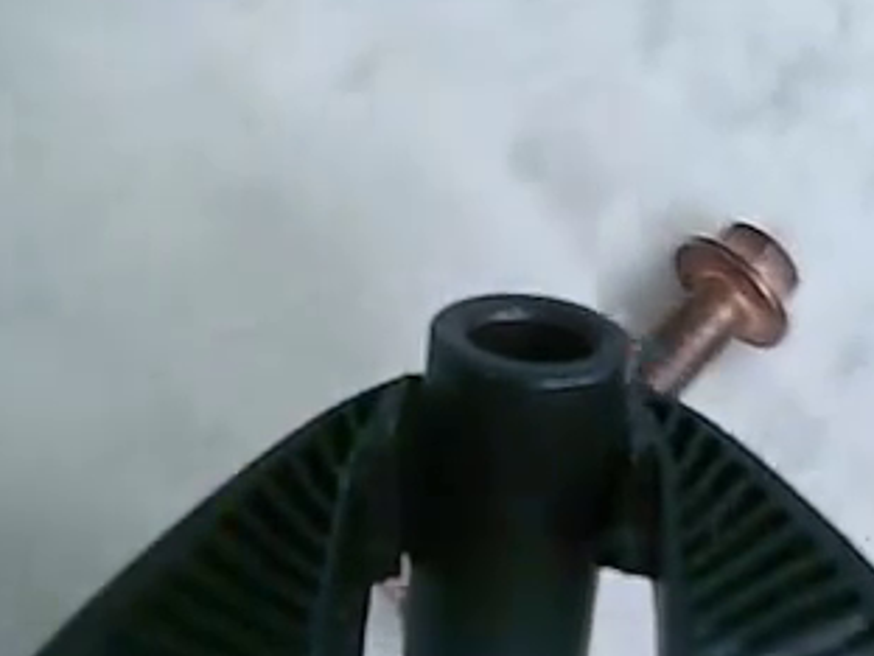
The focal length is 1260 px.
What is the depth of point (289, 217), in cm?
18.6
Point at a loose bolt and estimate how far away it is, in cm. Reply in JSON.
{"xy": [726, 295], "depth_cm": 18.7}
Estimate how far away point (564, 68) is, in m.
0.207
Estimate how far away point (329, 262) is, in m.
0.184
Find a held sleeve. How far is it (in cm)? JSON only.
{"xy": [502, 522], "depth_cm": 12.2}
